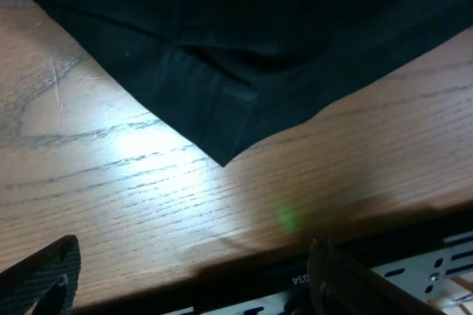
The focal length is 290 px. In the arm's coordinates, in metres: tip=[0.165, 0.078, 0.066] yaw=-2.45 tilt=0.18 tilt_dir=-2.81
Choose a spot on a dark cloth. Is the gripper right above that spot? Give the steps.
Dark cloth: pixel (235, 66)
Going straight down, the gripper lands at: (172, 150)
Gap right in the image ≈ 0.032 m
Gap up in the image ≈ 0.049 m
Image right, in the arm's axes = (cos(yaw), sin(yaw)) = (cos(-2.45), sin(-2.45)) = (-0.770, -0.638)
Image up, in the arm's axes = (-sin(yaw), cos(yaw)) = (0.638, -0.770)
Move = gap right × image right + gap up × image up = 0.032 × (-0.770, -0.638) + 0.049 × (0.638, -0.770) = (0.007, -0.058) m
Target = tip + move = (0.165, 0.078) + (0.007, -0.058) = (0.172, 0.020) m
Distance to move = √(0.007² + (-0.058)²) = 0.058 m
Lined up (within 0.02 m)? 0.058 ≥ 0.02, so no
